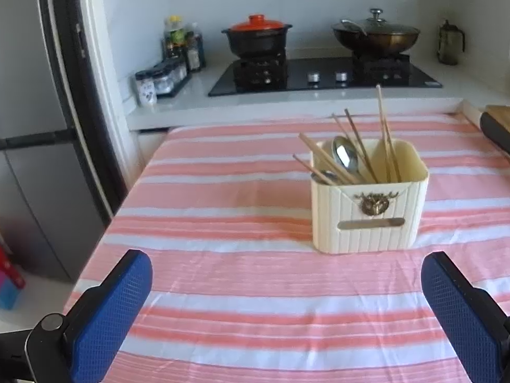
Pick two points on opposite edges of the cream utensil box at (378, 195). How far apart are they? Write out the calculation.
Real size ≈ 15.4 cm
Endpoints: (311, 198), (425, 194)
Size in the image = √((425 - 311)² + (198 - 194)²) = 114 px
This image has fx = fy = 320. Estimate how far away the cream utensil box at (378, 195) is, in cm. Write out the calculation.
Depth = focal length × real size / size in the image = 320 × 15.4 / 114 = 43.2 cm
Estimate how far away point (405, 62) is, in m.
1.04
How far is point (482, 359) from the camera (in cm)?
6.2
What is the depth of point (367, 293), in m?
0.39
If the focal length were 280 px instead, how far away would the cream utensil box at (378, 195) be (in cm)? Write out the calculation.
Depth = focal length × real size / size in the image = 280 × 15.4 / 114 = 37.8 cm
